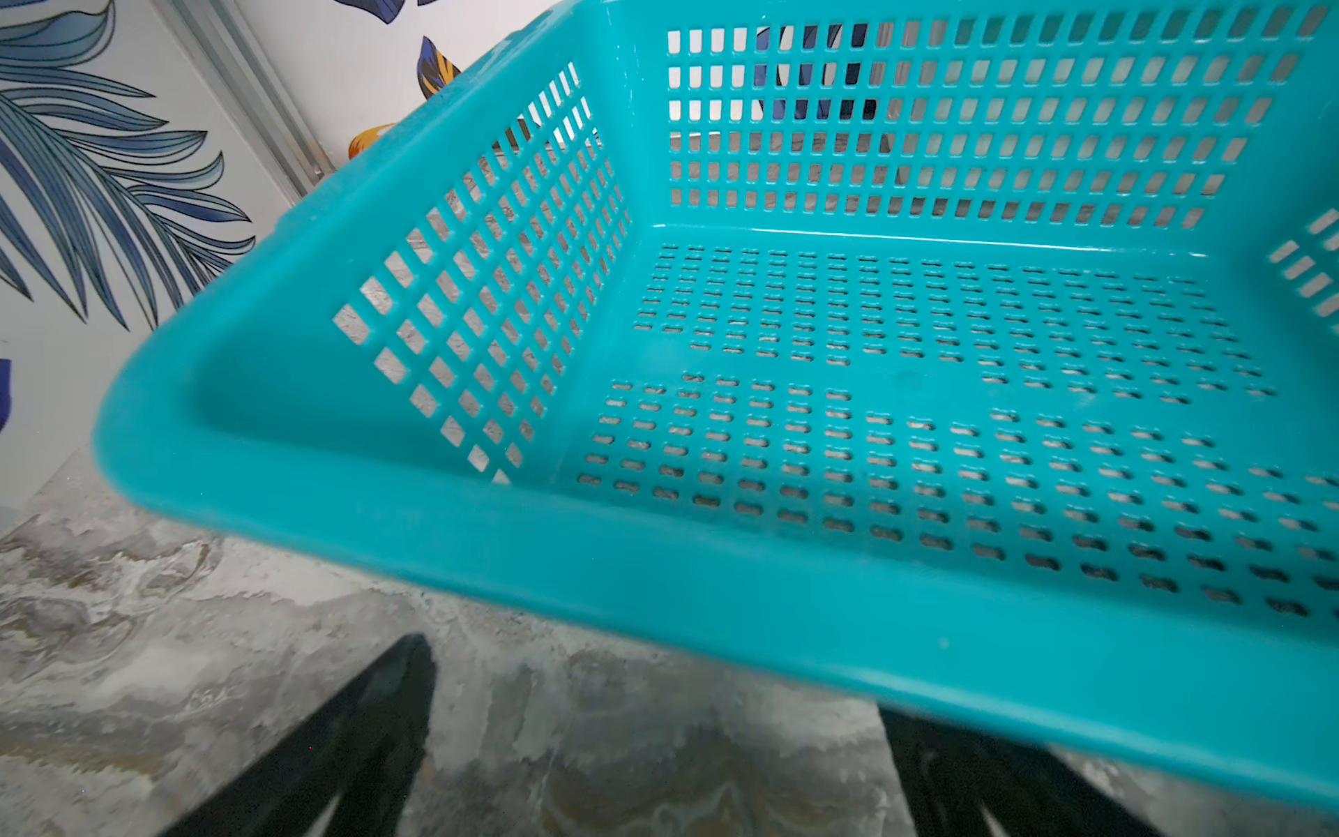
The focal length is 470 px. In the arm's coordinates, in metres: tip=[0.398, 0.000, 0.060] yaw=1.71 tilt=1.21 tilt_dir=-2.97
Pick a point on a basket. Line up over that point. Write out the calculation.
Basket: pixel (802, 341)
Going straight down, the gripper lands at: (672, 714)
Offset right in the picture ~ 0.061 m
Offset up in the picture ~ 0.132 m
Picture right, in the arm's axes = (cos(yaw), sin(yaw)) = (cos(1.71), sin(1.71)) = (-0.139, 0.990)
Picture up, in the arm's axes = (-sin(yaw), cos(yaw)) = (-0.990, -0.139)
Move = offset right * picture right + offset up * picture up = 0.061 * (-0.139, 0.990) + 0.132 * (-0.990, -0.139) = (-0.139, 0.042) m
Target = tip + move = (0.398, 0.000) + (-0.139, 0.042) = (0.259, 0.042) m
Length of the move = sqrt((-0.139)**2 + 0.042**2) = 0.145 m
Lined up already (within 0.02 m)? 0.145 >= 0.02, so no
